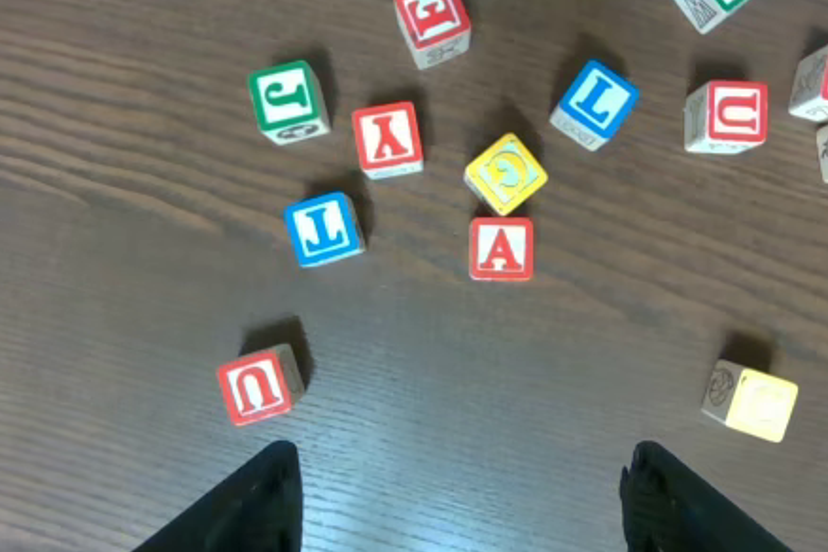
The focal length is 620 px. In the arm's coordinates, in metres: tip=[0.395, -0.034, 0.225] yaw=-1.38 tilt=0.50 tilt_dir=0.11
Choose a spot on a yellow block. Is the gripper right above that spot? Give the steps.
Yellow block: pixel (505, 174)
Spot straight below the gripper: (435, 339)
Error right in the image ≈ 0.033 m
Error up in the image ≈ 0.082 m
Image right, in the arm's axes = (cos(yaw), sin(yaw)) = (cos(-1.38), sin(-1.38)) = (0.190, -0.982)
Image up, in the arm's axes = (-sin(yaw), cos(yaw)) = (0.982, 0.190)
Move = error right × image right + error up × image up = 0.033 × (0.190, -0.982) + 0.082 × (0.982, 0.190) = (0.087, -0.017) m
New position = tip + move = (0.395, -0.034) + (0.087, -0.017) = (0.482, -0.051) m
Length of the move = √(0.087² + (-0.017)²) = 0.089 m
Lined up (within 0.02 m)? 0.089 ≥ 0.02, so no
